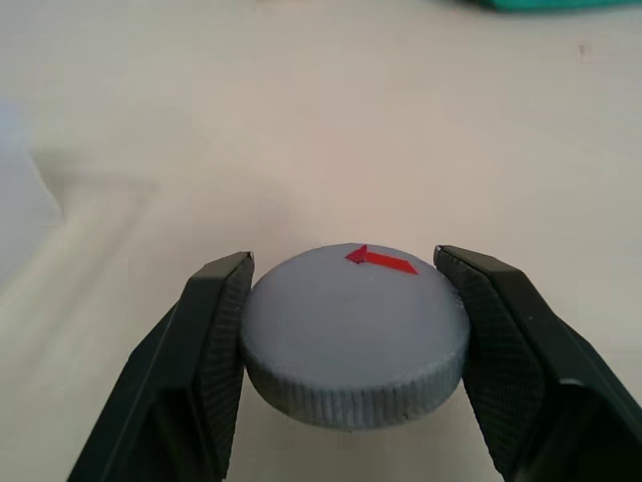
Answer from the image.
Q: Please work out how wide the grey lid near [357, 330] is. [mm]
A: 43 mm
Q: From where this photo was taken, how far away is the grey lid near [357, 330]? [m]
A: 0.074 m
